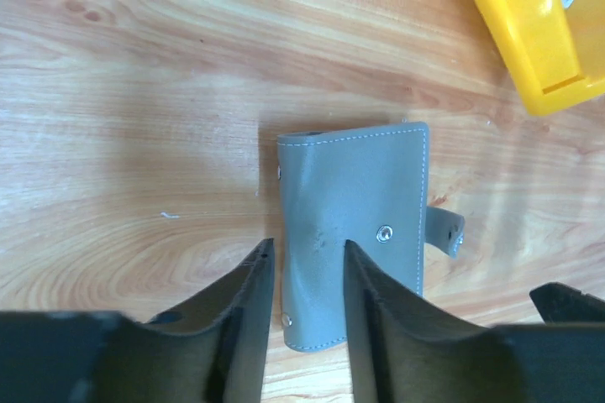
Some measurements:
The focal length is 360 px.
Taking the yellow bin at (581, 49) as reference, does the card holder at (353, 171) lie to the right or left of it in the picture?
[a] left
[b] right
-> a
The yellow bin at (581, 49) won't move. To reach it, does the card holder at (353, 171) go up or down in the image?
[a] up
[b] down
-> a
